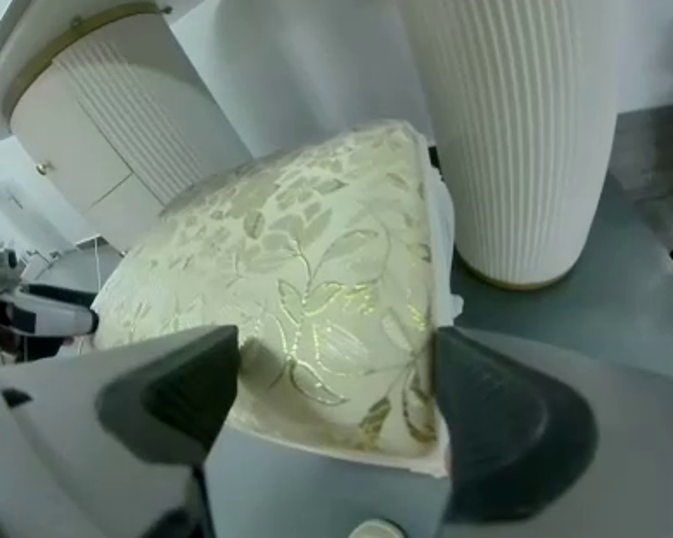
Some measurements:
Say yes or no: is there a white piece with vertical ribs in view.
Yes, a white piece with vertical ribs is in view.

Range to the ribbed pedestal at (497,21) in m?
0.142 m

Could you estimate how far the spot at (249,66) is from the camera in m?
0.558 m

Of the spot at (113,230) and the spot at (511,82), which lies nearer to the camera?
The spot at (511,82)

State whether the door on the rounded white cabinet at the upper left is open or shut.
The cabinet door is shut.

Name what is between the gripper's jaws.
The gripper has a cream, cushion-like item with a leafy floral pattern between its jaws.

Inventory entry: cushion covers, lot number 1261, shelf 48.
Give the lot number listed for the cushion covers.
The lot number listed is 1261.

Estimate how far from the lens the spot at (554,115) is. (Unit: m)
0.193 m

